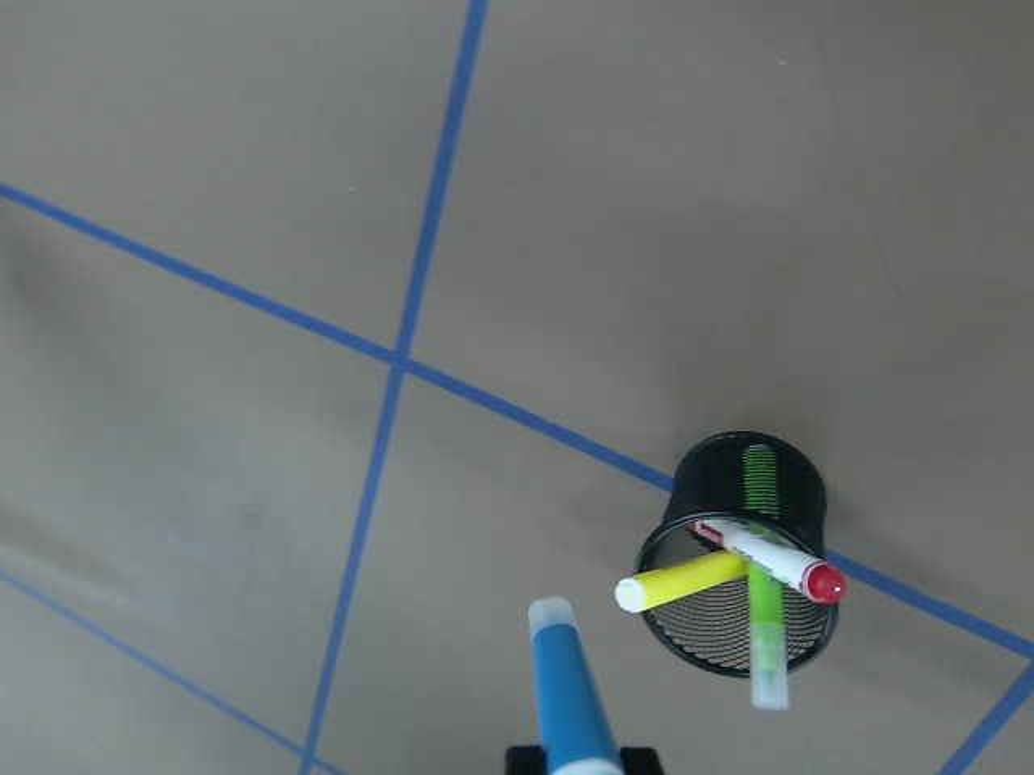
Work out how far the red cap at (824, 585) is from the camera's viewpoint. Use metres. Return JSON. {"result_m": 0.284}
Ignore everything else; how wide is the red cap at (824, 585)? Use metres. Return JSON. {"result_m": 0.016}
